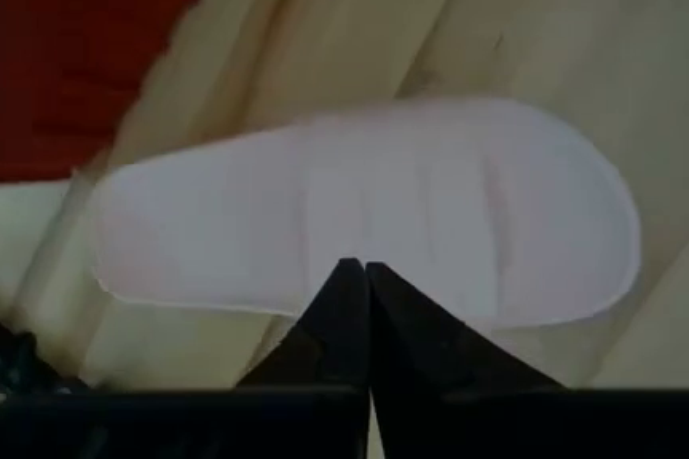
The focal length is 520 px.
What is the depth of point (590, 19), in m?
0.211
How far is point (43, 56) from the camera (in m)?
0.225
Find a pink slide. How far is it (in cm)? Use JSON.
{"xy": [460, 188], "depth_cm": 22.8}
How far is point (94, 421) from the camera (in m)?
0.035
